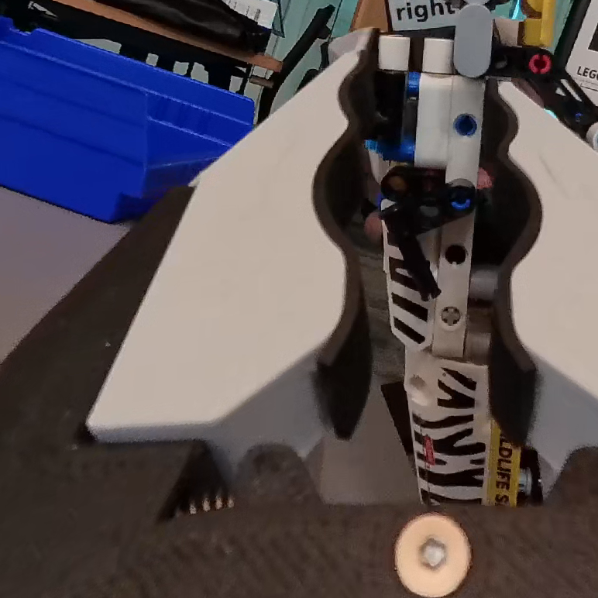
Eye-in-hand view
depth offset the surface at (203, 10) relative to the surface at (527, 481) (cm): 146
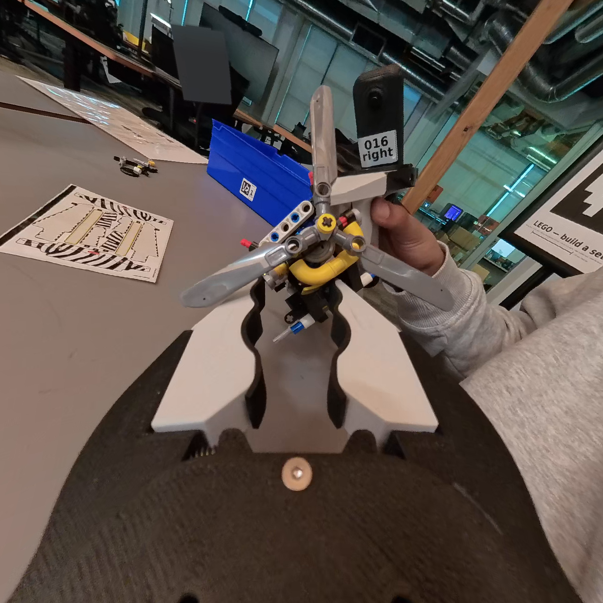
depth offset the surface at (181, 245) relative to the surface at (171, 371) (cm): 22
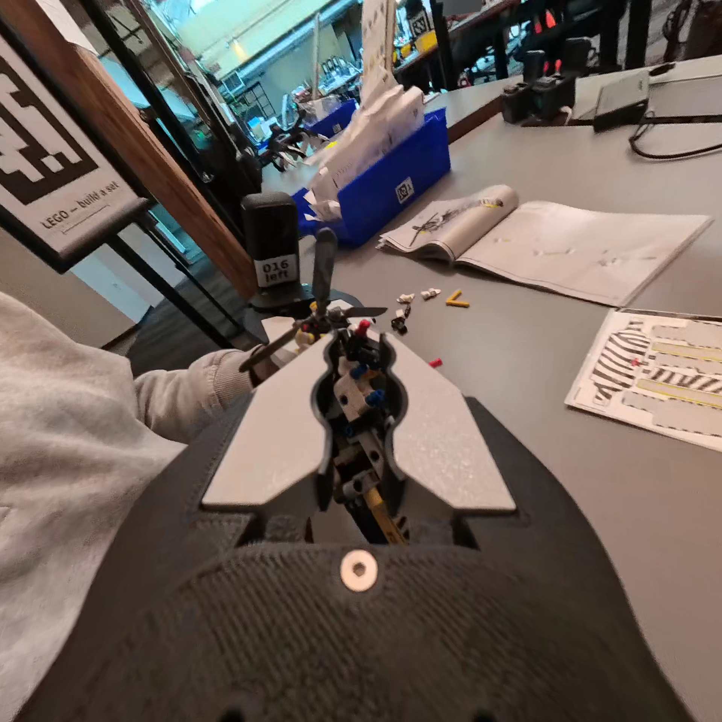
depth offset the surface at (56, 352) relative to the surface at (306, 442) (cm): 18
